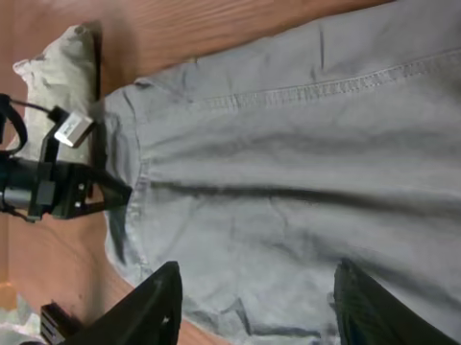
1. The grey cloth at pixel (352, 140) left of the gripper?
nope
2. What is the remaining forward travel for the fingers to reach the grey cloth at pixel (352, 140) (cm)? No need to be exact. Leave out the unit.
14
